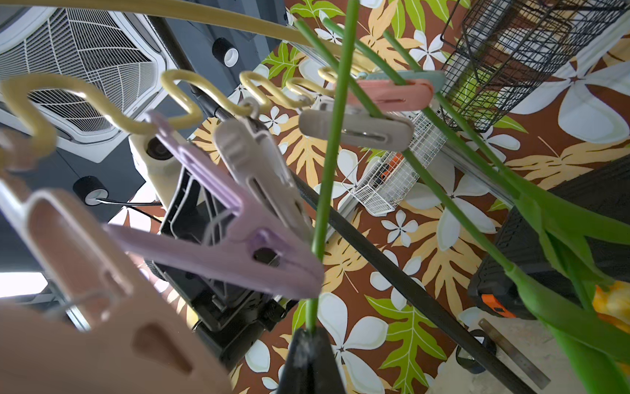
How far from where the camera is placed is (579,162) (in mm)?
527

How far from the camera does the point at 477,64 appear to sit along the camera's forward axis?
494 mm

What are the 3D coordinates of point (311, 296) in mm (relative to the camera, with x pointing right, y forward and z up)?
(-1, 95, -36)

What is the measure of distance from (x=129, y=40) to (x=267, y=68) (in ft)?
4.04

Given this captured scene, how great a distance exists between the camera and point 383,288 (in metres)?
0.68

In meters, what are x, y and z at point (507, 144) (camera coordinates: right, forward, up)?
(0.465, 0.615, 0.117)

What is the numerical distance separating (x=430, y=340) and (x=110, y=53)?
80.07 inches

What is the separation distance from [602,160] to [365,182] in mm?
469

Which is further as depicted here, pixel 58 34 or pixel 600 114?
pixel 58 34

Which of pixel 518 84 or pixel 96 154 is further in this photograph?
pixel 96 154

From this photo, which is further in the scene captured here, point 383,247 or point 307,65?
point 307,65

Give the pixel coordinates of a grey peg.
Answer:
(262, 172)

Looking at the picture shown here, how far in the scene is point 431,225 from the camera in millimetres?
713

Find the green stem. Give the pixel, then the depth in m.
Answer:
(329, 151), 0.098 m

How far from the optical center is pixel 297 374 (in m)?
0.07

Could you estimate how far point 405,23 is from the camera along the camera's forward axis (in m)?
0.56

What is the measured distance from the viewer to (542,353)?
1.333ft

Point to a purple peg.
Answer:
(223, 247)

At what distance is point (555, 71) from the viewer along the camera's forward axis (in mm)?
420

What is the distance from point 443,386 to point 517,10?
0.67 meters
